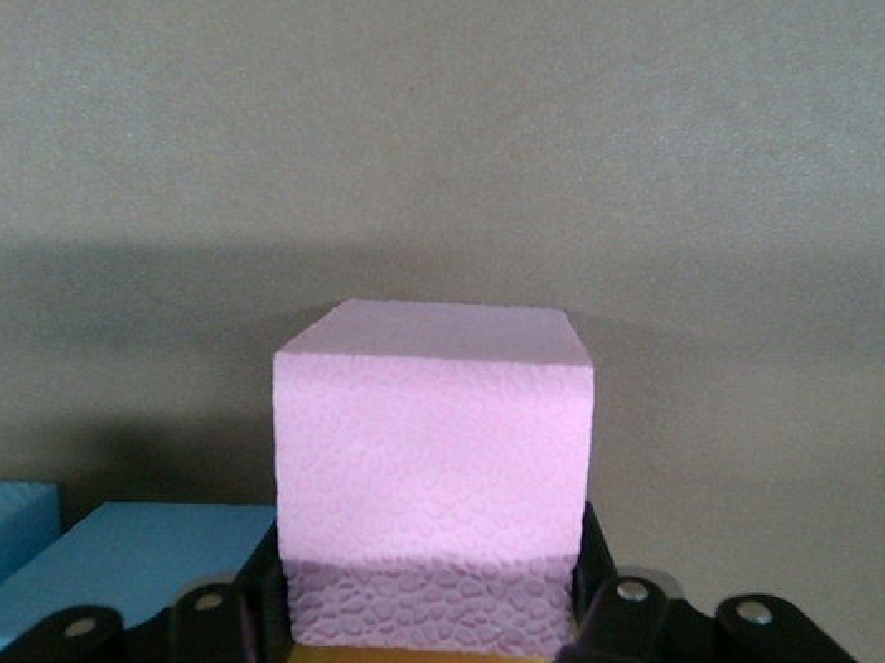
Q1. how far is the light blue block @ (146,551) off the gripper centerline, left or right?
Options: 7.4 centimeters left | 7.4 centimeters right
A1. 7.4 centimeters left

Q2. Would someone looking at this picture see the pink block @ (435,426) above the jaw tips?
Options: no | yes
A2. yes

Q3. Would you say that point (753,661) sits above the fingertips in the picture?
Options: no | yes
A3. no

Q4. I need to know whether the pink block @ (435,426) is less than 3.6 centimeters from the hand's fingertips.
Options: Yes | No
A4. No

